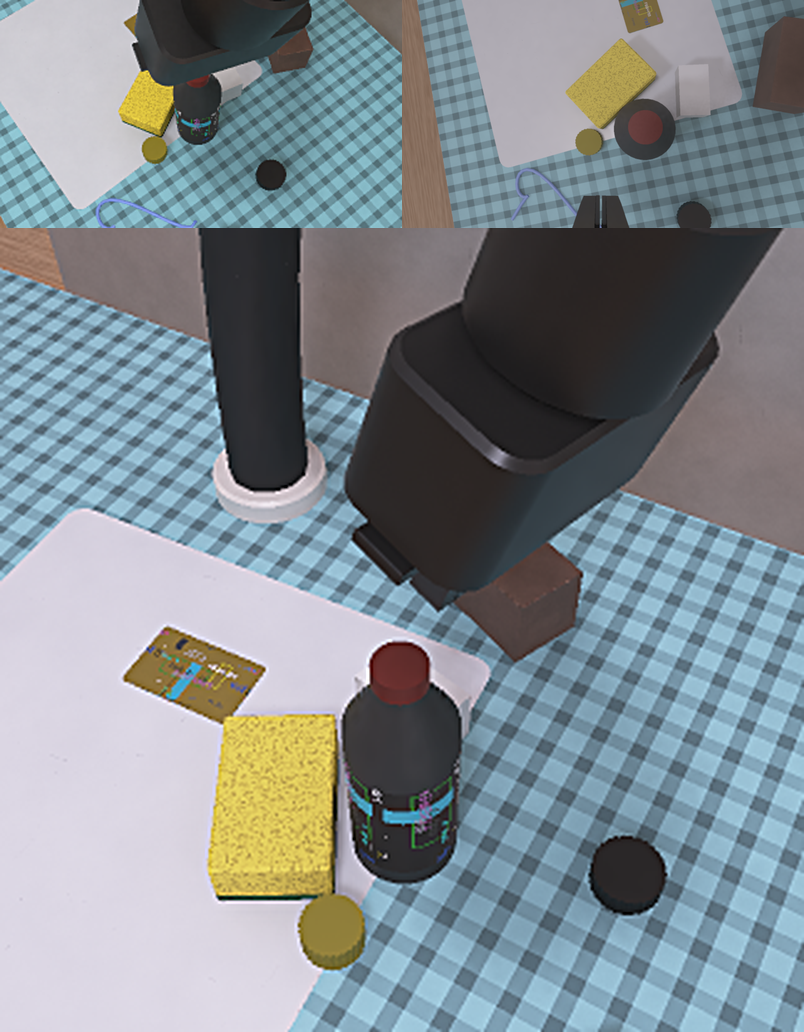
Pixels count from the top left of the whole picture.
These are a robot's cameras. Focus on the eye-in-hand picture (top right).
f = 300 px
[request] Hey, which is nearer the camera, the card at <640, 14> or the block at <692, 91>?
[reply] The block.
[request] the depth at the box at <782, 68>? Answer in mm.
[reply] Roughly 365 millimeters.
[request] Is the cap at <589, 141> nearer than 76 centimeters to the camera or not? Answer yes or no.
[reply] Yes.
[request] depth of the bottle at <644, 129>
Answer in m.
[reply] Roughly 0.265 meters.
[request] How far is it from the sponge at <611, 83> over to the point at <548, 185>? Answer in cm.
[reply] Roughly 17.6 centimeters.
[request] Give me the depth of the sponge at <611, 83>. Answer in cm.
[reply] Roughly 40.7 centimeters.
